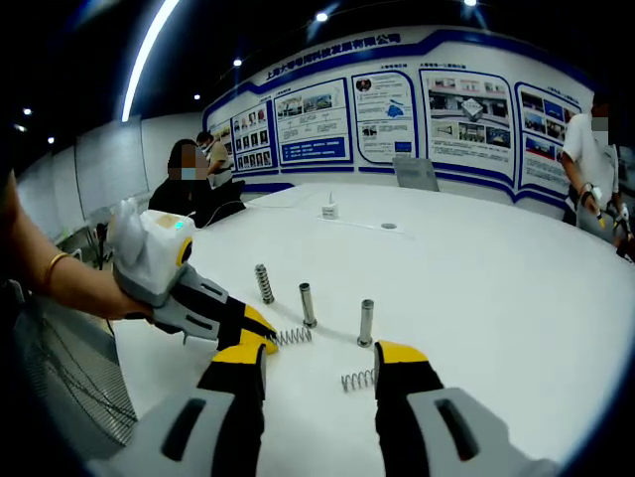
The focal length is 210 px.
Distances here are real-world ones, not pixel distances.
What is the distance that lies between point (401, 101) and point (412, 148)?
0.516 m

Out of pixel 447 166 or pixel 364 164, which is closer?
pixel 447 166

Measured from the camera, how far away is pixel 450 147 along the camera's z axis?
1574 millimetres

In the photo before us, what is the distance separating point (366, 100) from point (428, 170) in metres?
1.133

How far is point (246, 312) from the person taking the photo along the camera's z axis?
0.207 m

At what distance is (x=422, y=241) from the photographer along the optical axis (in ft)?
1.361

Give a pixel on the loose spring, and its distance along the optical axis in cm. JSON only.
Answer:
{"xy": [359, 380], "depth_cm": 16.1}

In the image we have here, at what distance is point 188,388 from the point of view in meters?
0.145

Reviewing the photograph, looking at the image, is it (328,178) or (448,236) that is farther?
(328,178)

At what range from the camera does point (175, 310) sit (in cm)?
14.2

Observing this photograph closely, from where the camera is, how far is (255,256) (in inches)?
16.22

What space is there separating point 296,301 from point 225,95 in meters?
4.346

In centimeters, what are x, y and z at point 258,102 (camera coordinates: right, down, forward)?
(-98.5, -223.6, 260.7)

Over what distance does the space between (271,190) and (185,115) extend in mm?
3068

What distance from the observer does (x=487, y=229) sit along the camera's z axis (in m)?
0.453

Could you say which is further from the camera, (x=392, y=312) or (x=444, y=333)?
(x=392, y=312)

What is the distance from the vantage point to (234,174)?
3676 millimetres

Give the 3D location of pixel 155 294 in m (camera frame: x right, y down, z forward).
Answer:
(-0.129, 0.038, 0.121)
